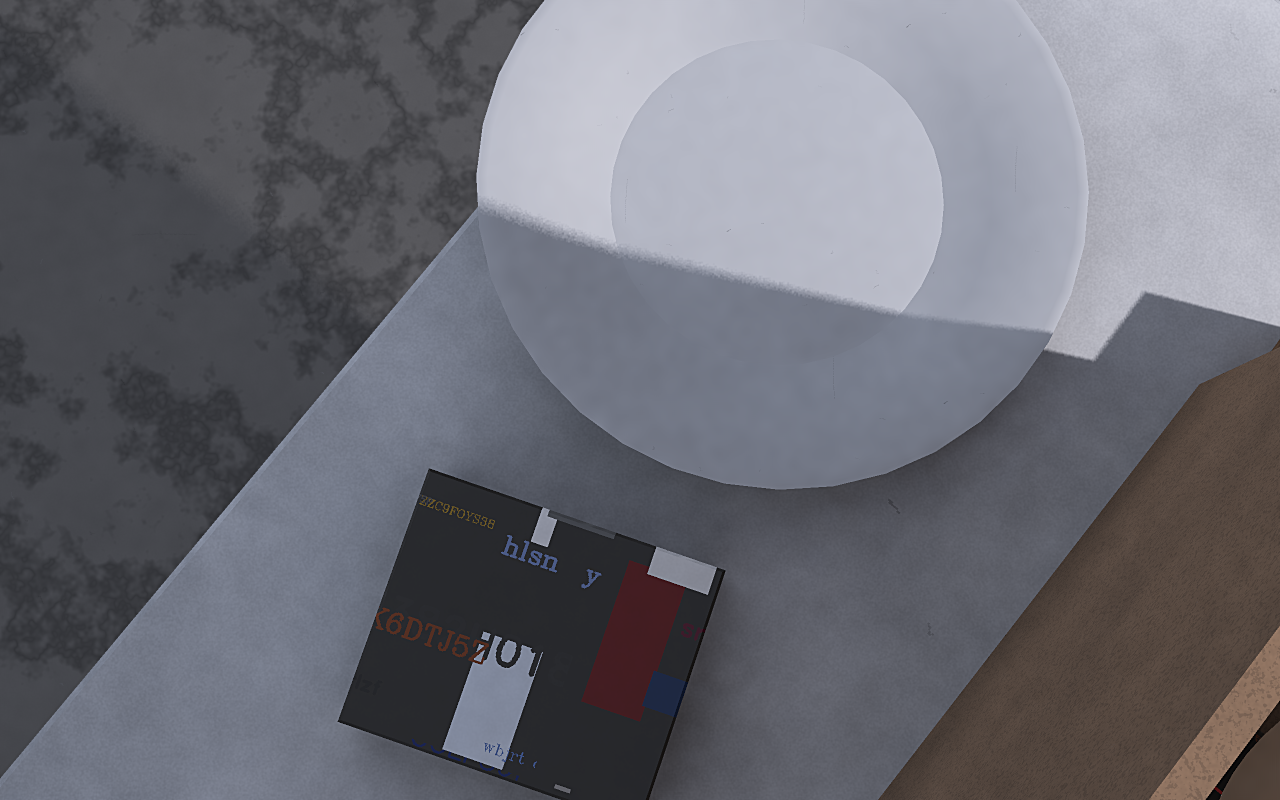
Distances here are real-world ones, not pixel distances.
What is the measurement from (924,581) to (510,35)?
0.867 m

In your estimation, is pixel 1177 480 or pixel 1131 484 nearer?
pixel 1177 480

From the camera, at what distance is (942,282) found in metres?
0.532

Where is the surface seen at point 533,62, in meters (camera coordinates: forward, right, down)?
(0.524, -0.030, -0.094)

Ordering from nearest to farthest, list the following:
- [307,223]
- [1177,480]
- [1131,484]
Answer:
1. [1177,480]
2. [1131,484]
3. [307,223]

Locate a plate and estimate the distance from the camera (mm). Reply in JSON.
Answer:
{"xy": [783, 223], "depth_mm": 536}

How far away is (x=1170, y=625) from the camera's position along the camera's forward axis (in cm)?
37.1

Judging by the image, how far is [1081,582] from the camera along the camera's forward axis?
0.482m

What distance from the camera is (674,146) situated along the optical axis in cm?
53.9

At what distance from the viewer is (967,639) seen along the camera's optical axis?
525mm

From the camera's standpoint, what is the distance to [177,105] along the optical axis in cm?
131.0

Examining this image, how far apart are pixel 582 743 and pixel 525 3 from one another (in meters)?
0.911

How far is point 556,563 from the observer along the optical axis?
0.498 meters

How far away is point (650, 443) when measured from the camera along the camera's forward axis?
508 mm

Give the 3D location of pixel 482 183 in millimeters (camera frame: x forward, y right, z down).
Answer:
(517, -43, -59)

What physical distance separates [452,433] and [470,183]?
793 millimetres

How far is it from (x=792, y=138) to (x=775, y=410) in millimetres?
80

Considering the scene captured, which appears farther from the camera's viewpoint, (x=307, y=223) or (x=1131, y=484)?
(x=307, y=223)
